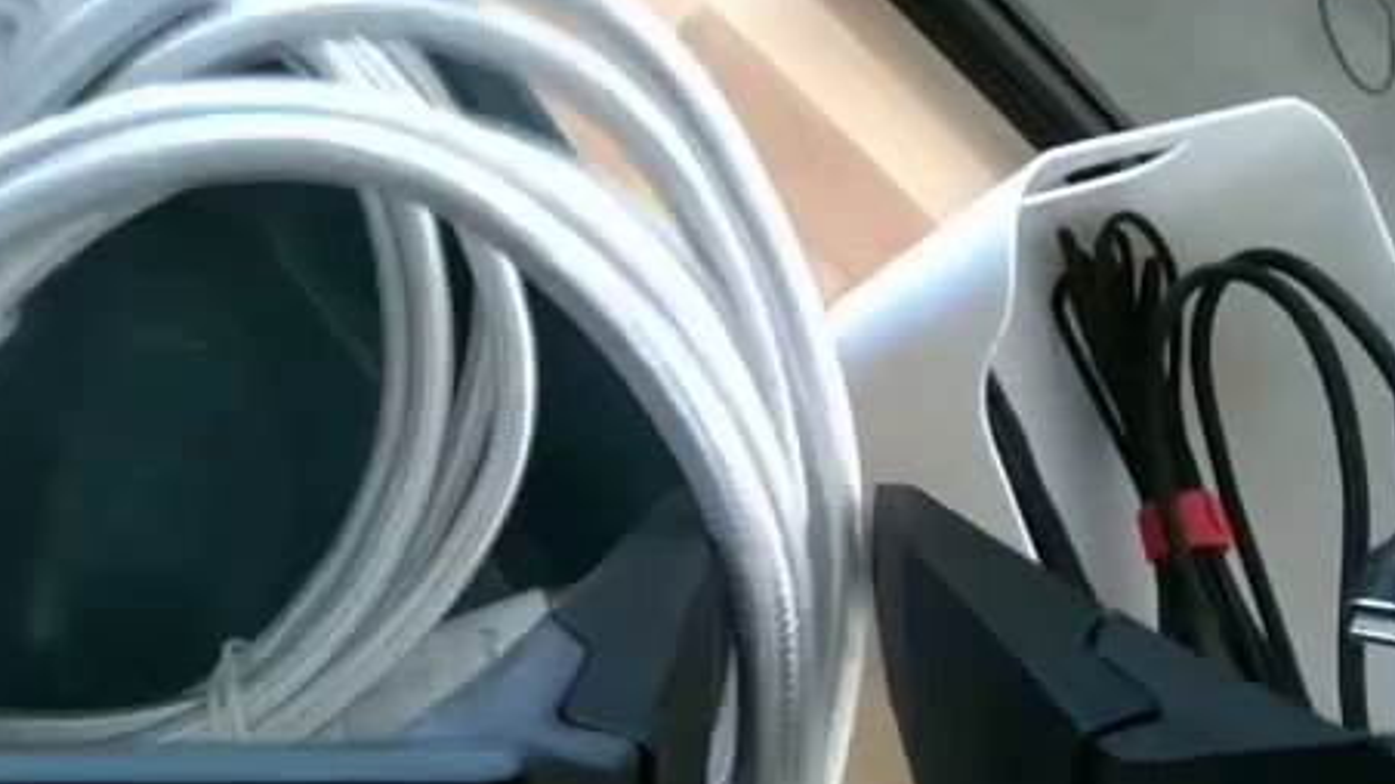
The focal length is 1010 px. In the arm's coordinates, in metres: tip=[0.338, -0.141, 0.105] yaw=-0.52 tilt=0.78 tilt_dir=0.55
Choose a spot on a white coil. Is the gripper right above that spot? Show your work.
White coil: pixel (773, 544)
Where the gripper would land: (816, 542)
Gap right in the picture ≈ -0.008 m
Gap up in the picture ≈ -0.001 m
Picture right, in the arm's axes = (cos(yaw), sin(yaw)) = (cos(-0.52), sin(-0.52)) = (0.868, -0.497)
Picture up, in the arm's axes = (-sin(yaw), cos(yaw)) = (0.497, 0.868)
Move = gap right × picture right + gap up × picture up = -0.008 × (0.868, -0.497) + (-0.001) × (0.497, 0.868) = (-0.007, 0.003) m
Target = tip + move = (0.338, -0.141) + (-0.007, 0.003) = (0.331, -0.138) m
Distance to move = √((-0.007)² + 0.003²) = 0.008 m
Lined up (within 0.02 m)? 0.008 < 0.02, so yes
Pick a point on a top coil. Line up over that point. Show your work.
Top coil: pixel (205, 162)
Where the gripper would land: (816, 542)
Gap right in the picture ≈ -0.065 m
Gap up in the picture ≈ 0.040 m
Picture right, in the arm's axes = (cos(yaw), sin(yaw)) = (cos(-0.52), sin(-0.52)) = (0.868, -0.497)
Picture up, in the arm's axes = (-sin(yaw), cos(yaw)) = (0.497, 0.868)
Move = gap right × picture right + gap up × picture up = -0.065 × (0.868, -0.497) + 0.040 × (0.497, 0.868) = (-0.037, 0.067) m
Target = tip + move = (0.338, -0.141) + (-0.037, 0.067) = (0.301, -0.074) m
Distance to move = √((-0.037)² + 0.067²) = 0.077 m
Already lined up (within 0.02 m)? 0.077 ≥ 0.02, so no
